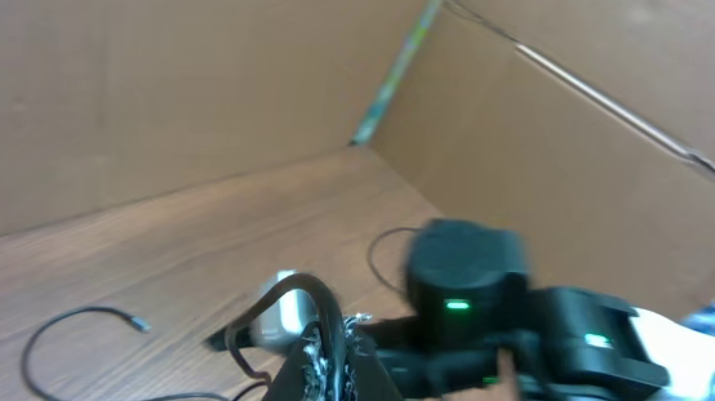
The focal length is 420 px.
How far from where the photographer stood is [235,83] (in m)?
0.731

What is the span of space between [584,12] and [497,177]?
0.383 m

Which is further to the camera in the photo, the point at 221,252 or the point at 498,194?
the point at 498,194

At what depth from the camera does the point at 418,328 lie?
0.276 metres

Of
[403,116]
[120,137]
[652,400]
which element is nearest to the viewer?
[652,400]

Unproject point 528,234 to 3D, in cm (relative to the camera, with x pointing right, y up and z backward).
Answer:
(40.5, -7.9, -101.4)

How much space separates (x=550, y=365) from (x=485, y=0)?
34.20 inches

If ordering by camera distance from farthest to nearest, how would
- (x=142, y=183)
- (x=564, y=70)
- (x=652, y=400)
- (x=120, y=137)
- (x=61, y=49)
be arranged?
(x=564, y=70)
(x=142, y=183)
(x=120, y=137)
(x=61, y=49)
(x=652, y=400)

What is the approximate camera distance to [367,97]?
108.4cm

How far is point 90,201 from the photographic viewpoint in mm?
674

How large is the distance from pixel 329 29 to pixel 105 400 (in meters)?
0.707

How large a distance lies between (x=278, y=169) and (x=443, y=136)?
42.8 centimetres

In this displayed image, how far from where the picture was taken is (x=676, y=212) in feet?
2.686

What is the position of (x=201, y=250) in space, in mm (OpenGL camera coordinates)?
(-275, -89, -729)

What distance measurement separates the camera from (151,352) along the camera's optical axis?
1.874 feet

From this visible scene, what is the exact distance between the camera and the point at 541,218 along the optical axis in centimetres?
98.4

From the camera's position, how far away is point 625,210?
872 mm

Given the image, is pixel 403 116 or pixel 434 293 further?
pixel 403 116

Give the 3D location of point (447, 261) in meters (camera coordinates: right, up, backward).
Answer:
(0.051, -0.035, -0.245)

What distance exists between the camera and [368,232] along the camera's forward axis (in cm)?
95.5

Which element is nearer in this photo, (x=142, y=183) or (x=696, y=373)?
(x=696, y=373)

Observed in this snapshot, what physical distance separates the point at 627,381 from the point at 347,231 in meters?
0.702

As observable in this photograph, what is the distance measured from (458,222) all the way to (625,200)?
0.765 metres
